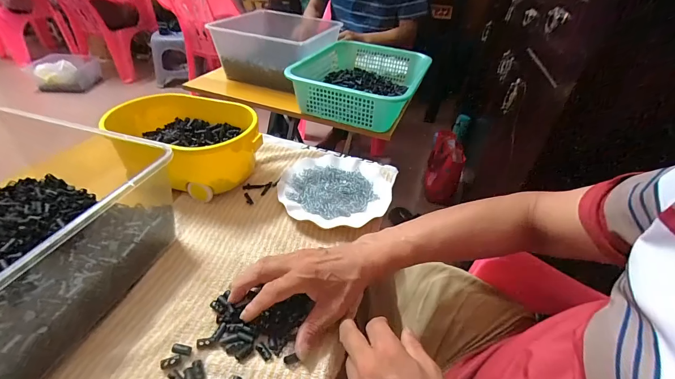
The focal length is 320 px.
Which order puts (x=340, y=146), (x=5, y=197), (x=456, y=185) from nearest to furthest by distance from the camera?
1. (x=5, y=197)
2. (x=456, y=185)
3. (x=340, y=146)

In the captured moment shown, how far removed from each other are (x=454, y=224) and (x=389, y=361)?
185mm

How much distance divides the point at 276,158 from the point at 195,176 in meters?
0.174

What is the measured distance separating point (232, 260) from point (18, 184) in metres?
0.330

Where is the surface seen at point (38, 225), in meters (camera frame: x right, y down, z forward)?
(-0.376, 0.045, 0.400)

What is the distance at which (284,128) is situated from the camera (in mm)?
1223

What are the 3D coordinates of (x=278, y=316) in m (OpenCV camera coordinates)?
(-0.067, 0.146, 0.364)

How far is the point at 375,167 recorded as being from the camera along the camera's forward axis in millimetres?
602

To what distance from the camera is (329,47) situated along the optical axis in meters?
0.922

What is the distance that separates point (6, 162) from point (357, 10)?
158.2 centimetres

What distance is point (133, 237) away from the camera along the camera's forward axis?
372 millimetres

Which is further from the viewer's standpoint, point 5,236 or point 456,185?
point 456,185

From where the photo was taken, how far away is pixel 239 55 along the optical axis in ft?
2.870

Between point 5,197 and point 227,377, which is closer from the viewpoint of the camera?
point 227,377

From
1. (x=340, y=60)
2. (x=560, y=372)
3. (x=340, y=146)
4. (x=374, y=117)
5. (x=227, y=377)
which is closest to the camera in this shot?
(x=560, y=372)

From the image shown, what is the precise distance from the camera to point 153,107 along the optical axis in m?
0.562

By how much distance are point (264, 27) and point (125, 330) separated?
0.957 metres

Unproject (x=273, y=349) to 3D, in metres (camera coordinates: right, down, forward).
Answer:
(-0.068, 0.169, 0.335)

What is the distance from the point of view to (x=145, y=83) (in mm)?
2188

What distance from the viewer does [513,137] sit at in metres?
1.218

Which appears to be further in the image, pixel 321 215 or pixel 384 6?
pixel 384 6

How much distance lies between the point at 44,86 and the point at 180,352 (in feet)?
7.932

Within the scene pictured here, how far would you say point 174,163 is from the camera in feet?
1.490
